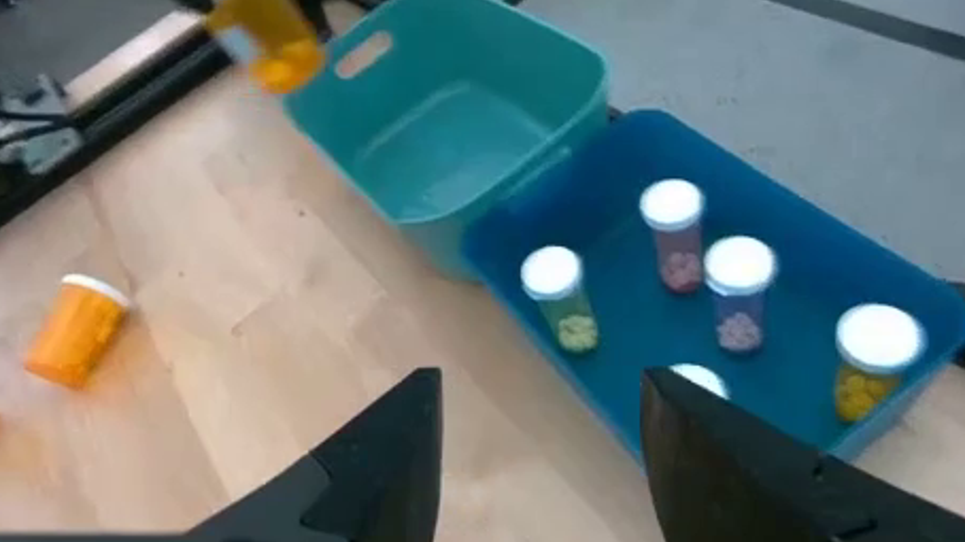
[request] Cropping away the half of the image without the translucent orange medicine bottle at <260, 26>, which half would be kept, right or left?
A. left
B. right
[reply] A. left
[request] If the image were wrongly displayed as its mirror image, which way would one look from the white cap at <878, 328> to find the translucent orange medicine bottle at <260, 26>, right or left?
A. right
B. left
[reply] A. right
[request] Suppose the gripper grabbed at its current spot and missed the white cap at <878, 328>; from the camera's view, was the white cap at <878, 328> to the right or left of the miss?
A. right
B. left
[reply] A. right
